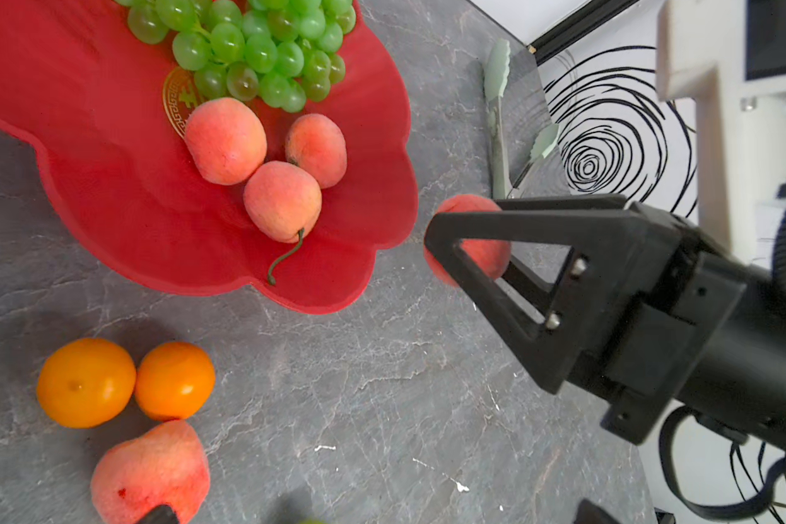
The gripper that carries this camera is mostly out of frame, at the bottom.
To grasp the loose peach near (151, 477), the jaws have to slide left.
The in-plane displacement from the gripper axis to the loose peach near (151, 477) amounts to 8.5 cm left and 4.5 cm down.
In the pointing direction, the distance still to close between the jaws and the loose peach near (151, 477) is 4.8 cm.
